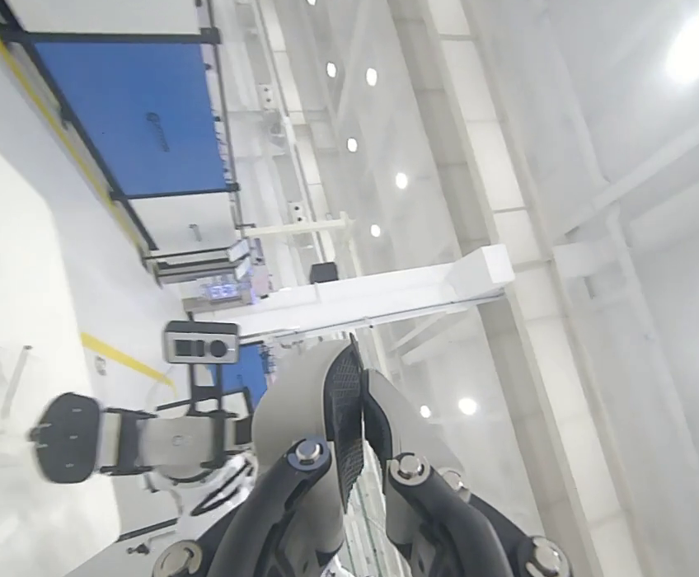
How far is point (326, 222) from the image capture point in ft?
16.80

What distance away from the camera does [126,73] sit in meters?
2.38

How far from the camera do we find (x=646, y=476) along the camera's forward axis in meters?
2.48

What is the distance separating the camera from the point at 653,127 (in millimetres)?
2679

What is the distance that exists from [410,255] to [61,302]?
4.17 metres

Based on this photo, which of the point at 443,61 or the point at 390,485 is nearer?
the point at 390,485

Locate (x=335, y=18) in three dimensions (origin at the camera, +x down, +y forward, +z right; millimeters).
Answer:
(-3193, 5291, -154)

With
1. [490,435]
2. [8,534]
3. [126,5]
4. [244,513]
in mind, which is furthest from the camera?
[490,435]

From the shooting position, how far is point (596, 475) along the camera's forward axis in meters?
2.66

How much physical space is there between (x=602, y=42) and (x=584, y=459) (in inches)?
121.30

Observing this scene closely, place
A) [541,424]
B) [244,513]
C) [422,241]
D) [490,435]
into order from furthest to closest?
[422,241]
[490,435]
[541,424]
[244,513]

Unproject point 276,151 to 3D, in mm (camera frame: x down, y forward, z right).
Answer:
(-1637, 5079, -892)

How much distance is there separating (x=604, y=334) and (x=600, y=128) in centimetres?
154.5

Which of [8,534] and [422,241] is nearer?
[8,534]

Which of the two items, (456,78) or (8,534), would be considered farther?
(456,78)

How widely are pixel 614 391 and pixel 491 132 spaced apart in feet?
8.27

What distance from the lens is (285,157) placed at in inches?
209.22

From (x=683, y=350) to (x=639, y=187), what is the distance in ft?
3.94

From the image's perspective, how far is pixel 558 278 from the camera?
331.5cm

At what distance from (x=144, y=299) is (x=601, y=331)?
12.306 feet

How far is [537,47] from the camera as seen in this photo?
3.47m

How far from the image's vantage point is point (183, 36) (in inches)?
91.60

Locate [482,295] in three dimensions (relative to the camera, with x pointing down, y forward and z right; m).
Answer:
(0.083, 3.799, 1.357)
